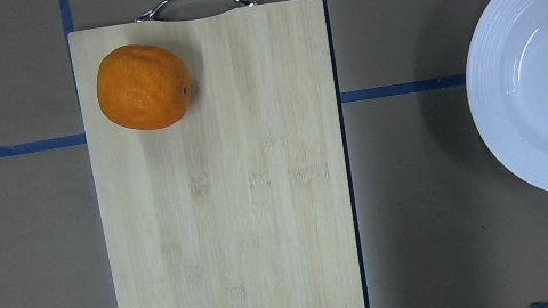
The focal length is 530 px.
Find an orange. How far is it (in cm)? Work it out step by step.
Location: (145, 84)
Endpoints: (97, 87), (191, 87)
Size in the image = 191 - 97 = 94 px
Real size ~ 7.6 cm
Distance from the camera = focal length * real size / size in the image = 530 * 7.6 / 94 = 42.9 cm
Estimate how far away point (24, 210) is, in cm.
52.3
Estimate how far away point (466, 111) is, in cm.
50.9
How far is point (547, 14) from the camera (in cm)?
48.3
